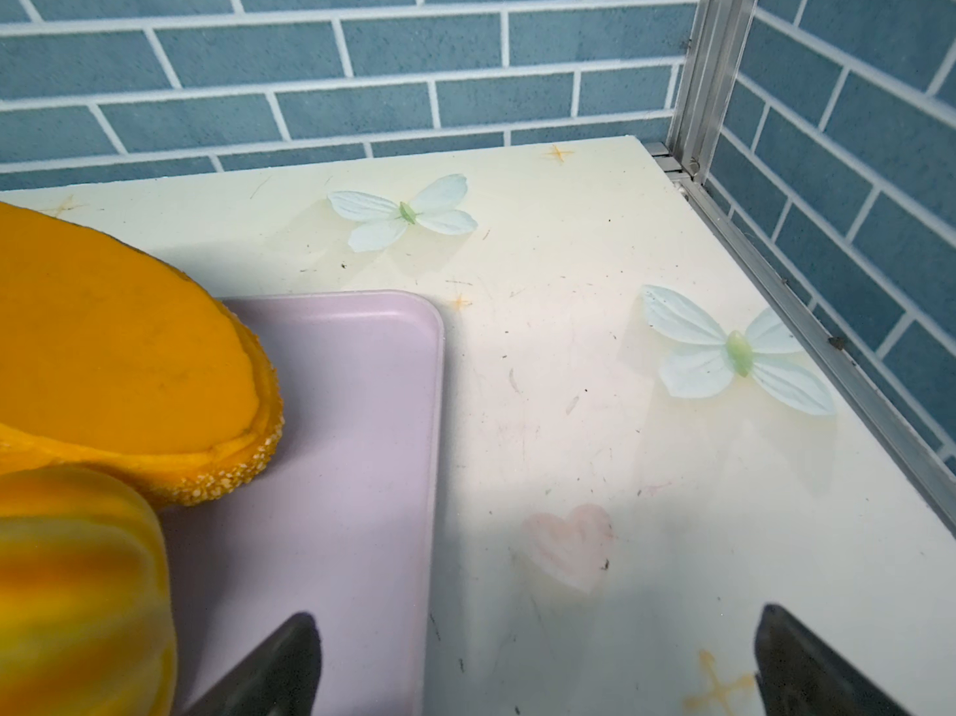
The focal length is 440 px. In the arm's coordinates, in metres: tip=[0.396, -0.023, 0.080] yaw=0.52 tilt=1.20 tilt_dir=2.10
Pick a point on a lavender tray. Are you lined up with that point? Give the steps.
Lavender tray: pixel (316, 539)
Where the gripper would land if lowered straight down: (526, 694)
Offset right in the image ≈ -0.083 m
Offset up in the image ≈ 0.049 m
Image right, in the arm's axes = (cos(yaw), sin(yaw)) = (cos(0.52), sin(0.52)) = (0.868, 0.497)
Image up, in the arm's axes = (-sin(yaw), cos(yaw)) = (-0.497, 0.868)
Move = offset right × image right + offset up × image up = -0.083 × (0.868, 0.497) + 0.049 × (-0.497, 0.868) = (-0.096, 0.001) m
Target = tip + move = (0.396, -0.023) + (-0.096, 0.001) = (0.300, -0.022) m
Distance to move = √((-0.096)² + 0.001²) = 0.096 m
Lined up (within 0.02 m)? 0.096 ≥ 0.02, so no
